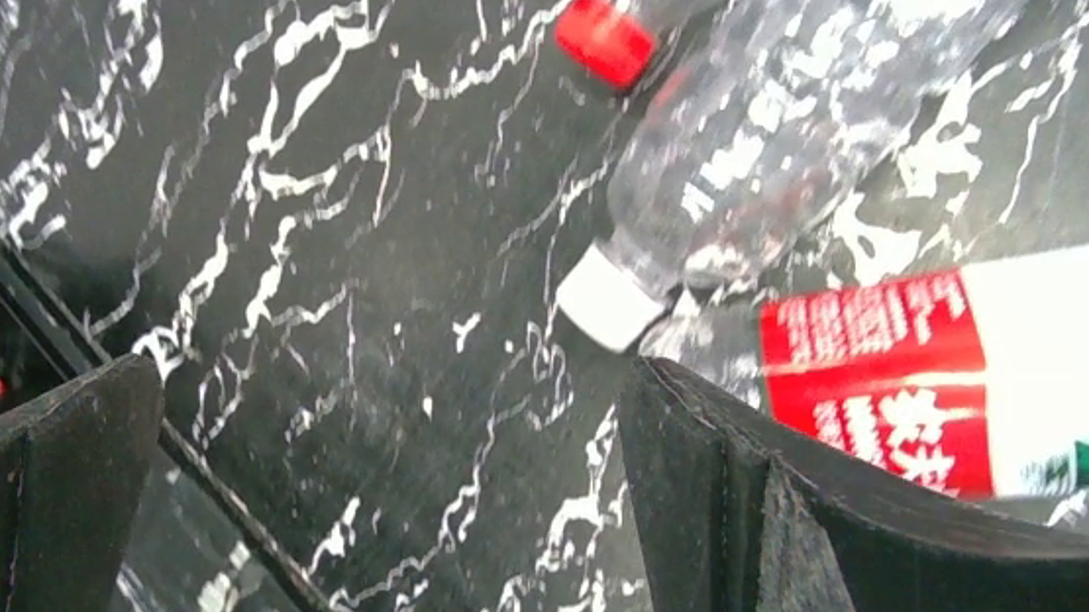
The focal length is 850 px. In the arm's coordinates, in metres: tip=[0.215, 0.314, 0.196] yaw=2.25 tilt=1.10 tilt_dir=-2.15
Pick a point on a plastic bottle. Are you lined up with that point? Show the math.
Plastic bottle: pixel (1005, 375)
Spot straight below the gripper: (660, 382)
Gap right in the image ~ 0.100 m
Gap up in the image ~ 0.000 m
Image right, in the arm's axes = (cos(yaw), sin(yaw)) = (cos(2.25), sin(2.25)) = (-0.628, 0.778)
Image up, in the arm's axes = (-sin(yaw), cos(yaw)) = (-0.778, -0.628)
Move = gap right * image right + gap up * image up = 0.100 * (-0.628, 0.778) + 0.000 * (-0.778, -0.628) = (-0.063, 0.078) m
Goal = tip + move = (0.215, 0.314) + (-0.063, 0.078) = (0.152, 0.392) m
Distance to move = sqrt((-0.063)**2 + 0.078**2) = 0.100 m
Lined up (within 0.02 m)? 0.100 >= 0.02, so no
